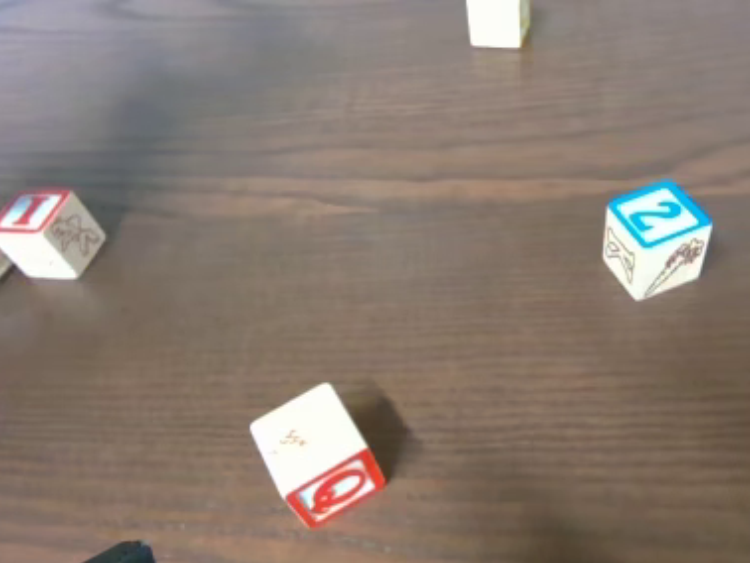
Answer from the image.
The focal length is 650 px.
Prompt: Which way should the gripper drift, right or left, to steer clear of the white cube at column 657, row 234?
Response: Left.

Prompt: Suppose the photo fades out column by column, beginning on the right. Is the white cube at column 657, row 234 gone before the middle of the picture?
Response: Yes.

